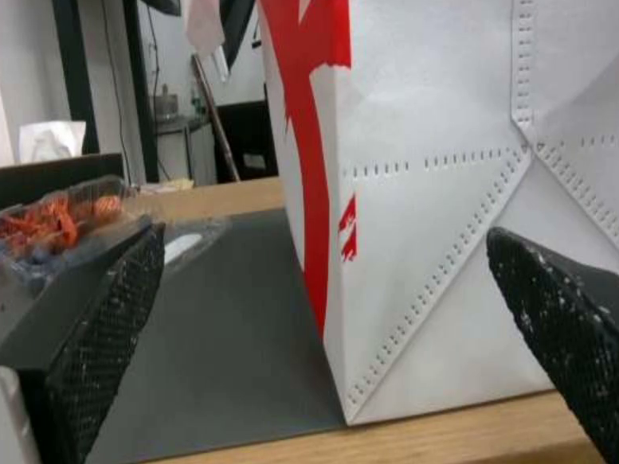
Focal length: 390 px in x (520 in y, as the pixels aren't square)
> Find the depth of point (550, 9).
163 mm
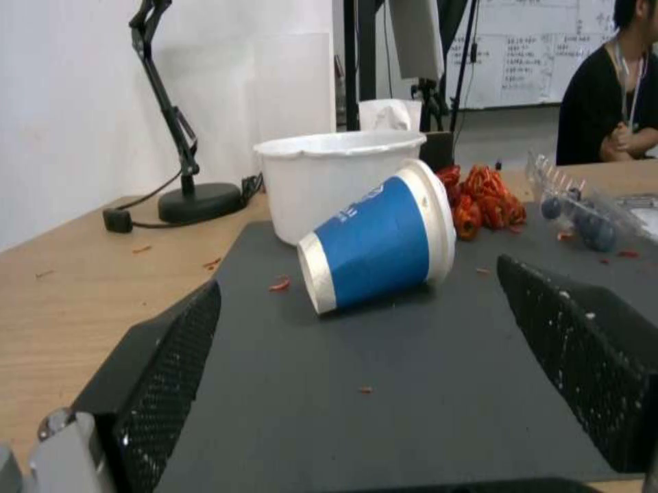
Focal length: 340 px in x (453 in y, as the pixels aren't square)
> Find the depth of point (292, 428).
187 mm
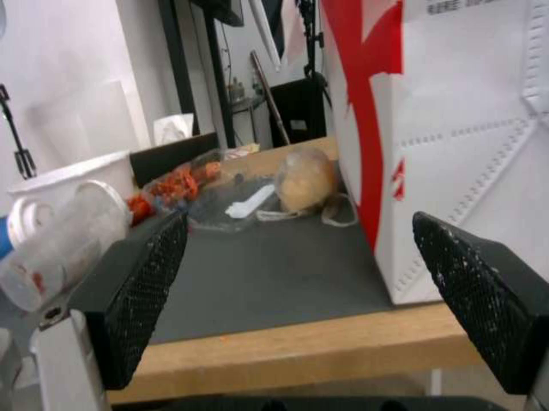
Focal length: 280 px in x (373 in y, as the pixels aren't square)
> Find the depth of point (207, 293).
300 mm
